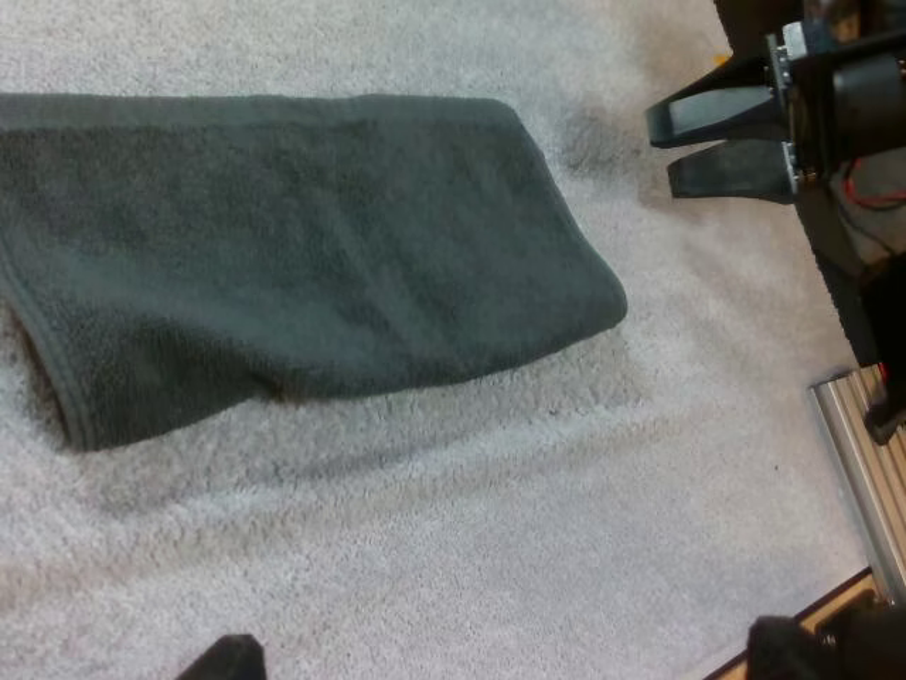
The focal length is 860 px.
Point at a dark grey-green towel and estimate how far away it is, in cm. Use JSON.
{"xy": [208, 254], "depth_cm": 33.2}
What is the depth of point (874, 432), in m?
0.60
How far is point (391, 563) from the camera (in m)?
0.34
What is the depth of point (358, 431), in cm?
34.7
